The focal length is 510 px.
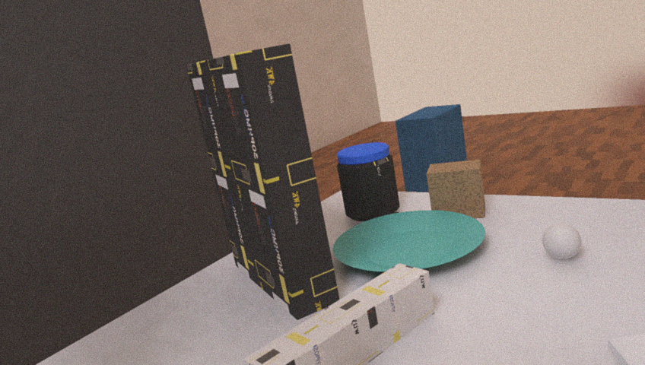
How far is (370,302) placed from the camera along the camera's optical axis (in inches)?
18.19

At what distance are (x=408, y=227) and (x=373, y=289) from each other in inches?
10.15

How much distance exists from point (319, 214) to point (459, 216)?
25.2cm

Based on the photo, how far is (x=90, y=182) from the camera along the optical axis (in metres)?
0.909

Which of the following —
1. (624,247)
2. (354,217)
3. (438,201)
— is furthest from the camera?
(354,217)

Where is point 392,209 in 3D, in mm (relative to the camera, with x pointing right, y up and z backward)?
(109, -42, -802)

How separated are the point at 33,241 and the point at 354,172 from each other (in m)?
0.535

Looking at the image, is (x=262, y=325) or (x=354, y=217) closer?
(x=262, y=325)

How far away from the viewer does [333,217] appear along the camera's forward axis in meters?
0.853

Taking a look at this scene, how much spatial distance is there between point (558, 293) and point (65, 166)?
779 millimetres

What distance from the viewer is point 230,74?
1.685 ft

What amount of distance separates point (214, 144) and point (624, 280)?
0.479m

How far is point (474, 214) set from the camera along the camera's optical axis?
2.399 ft

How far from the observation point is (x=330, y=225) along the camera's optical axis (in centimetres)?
81.7

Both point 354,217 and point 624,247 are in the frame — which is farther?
point 354,217

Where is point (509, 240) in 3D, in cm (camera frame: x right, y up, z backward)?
(23.5, -7.3, -64.3)

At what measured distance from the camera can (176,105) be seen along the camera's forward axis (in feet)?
3.435

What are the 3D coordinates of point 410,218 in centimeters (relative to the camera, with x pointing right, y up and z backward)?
(12.8, -5.2, -74.3)

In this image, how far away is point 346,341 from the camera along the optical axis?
43.4cm

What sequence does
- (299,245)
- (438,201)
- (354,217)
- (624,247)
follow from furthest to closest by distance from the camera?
(354,217) > (438,201) > (624,247) > (299,245)

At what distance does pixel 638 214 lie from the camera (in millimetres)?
648

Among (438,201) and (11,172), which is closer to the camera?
(438,201)

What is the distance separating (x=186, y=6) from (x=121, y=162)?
0.357 m
